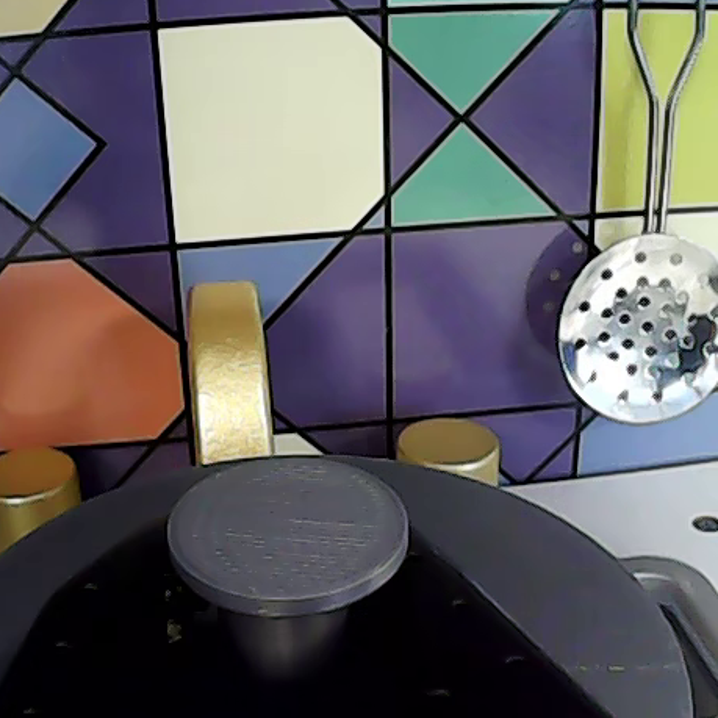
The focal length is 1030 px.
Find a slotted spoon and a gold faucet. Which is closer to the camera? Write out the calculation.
Slotted spoon: pixel (640, 326), depth ≈ 29.7 cm
Gold faucet: pixel (230, 371), depth ≈ 23.0 cm
Compare the depths: 23.0 < 29.7
Closer to the camera: gold faucet
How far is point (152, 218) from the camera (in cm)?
28.3
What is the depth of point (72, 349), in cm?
29.8
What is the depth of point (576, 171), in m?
0.290
